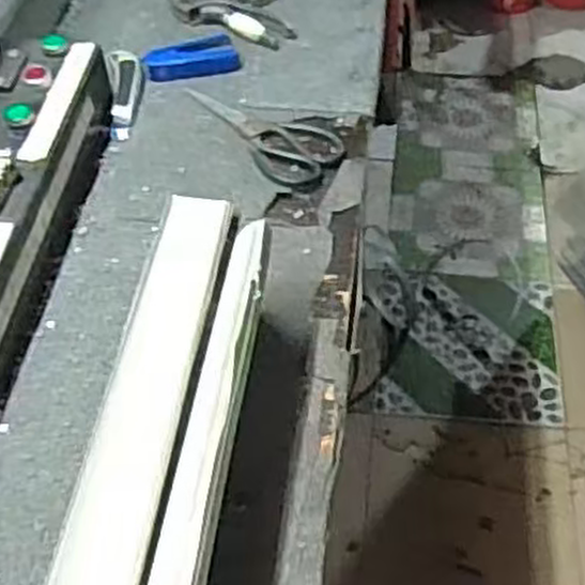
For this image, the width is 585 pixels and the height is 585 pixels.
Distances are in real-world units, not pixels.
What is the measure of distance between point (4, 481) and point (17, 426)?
2.03 inches

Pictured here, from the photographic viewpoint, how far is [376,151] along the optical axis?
2282 mm

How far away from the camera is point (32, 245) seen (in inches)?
31.30

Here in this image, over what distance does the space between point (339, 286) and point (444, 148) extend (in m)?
1.594

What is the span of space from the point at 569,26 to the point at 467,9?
0.326 metres

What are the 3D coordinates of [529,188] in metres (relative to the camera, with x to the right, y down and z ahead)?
(0.644, -0.281, 2.232)

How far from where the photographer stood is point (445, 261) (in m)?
2.044

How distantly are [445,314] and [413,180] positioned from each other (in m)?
0.461

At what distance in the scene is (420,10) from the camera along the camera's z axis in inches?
103.84

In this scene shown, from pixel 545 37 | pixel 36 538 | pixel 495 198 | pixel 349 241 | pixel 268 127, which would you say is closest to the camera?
pixel 36 538

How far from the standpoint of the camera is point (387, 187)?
7.332 feet

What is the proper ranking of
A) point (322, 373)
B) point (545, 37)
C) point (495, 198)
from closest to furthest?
point (322, 373), point (495, 198), point (545, 37)

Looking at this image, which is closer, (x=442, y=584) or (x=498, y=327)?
(x=442, y=584)

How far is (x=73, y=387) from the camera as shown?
758mm

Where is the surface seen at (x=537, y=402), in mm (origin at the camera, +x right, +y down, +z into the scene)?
(530, 239, 1798)

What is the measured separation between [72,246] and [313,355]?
0.280 metres

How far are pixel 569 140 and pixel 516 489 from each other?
3.583 feet

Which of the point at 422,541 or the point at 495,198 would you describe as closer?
the point at 422,541

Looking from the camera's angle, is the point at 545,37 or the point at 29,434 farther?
the point at 545,37

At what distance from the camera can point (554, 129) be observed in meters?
2.337

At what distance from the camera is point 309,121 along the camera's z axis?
96.9 cm

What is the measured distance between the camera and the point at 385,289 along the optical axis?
1.954 metres

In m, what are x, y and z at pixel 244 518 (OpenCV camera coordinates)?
(-0.036, 0.175, 0.669)
